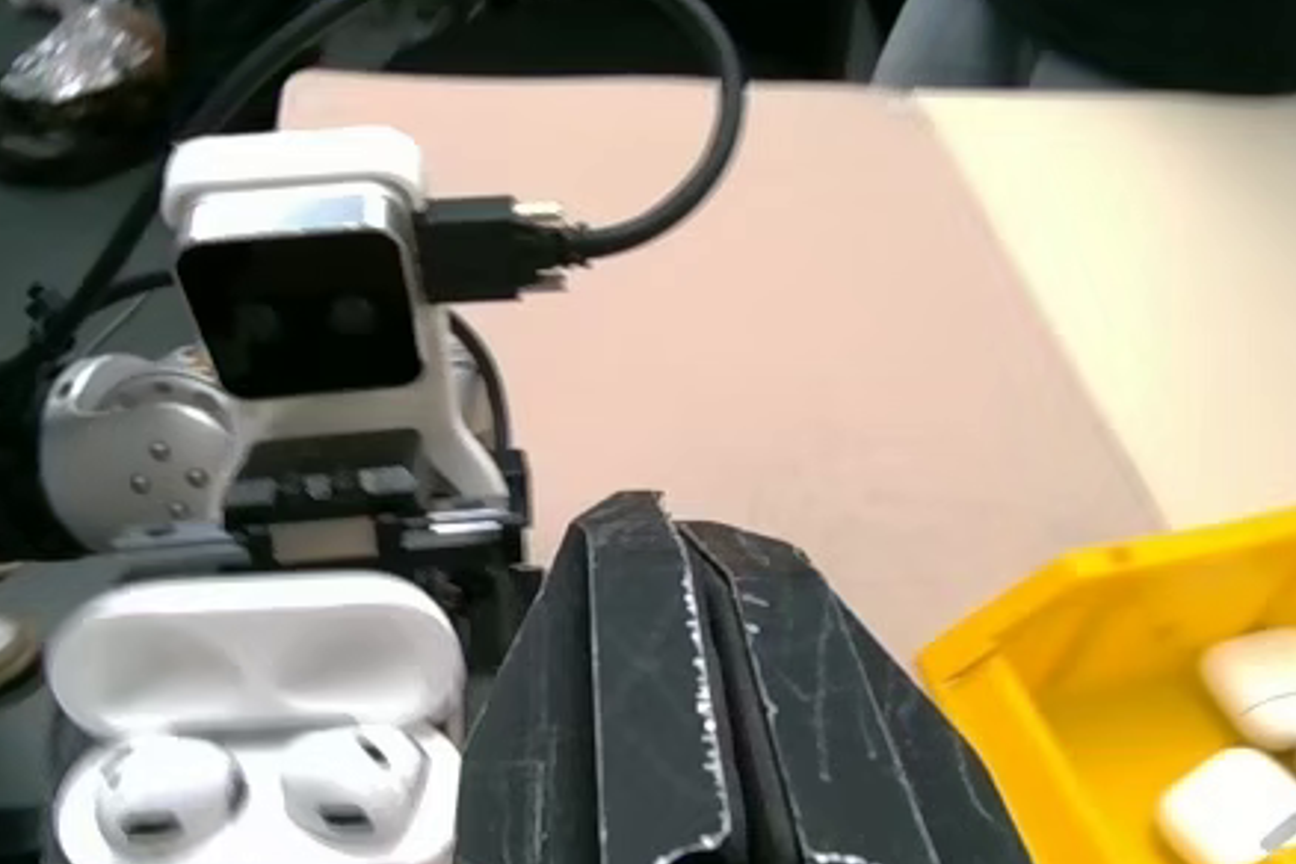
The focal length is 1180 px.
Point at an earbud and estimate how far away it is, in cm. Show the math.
Pixel: (350, 779)
Edge pixels: (282, 787), (421, 787)
Apparent span = 421 - 282 = 139 px
Real span ≈ 1.9 cm
Depth = focal length · real span / apparent span = 1180 · 1.9 / 139 = 16.1 cm
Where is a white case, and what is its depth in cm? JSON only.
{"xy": [238, 661], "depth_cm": 17.1}
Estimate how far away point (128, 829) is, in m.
0.148
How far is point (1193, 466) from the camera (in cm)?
50.3
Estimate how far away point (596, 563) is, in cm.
7.7
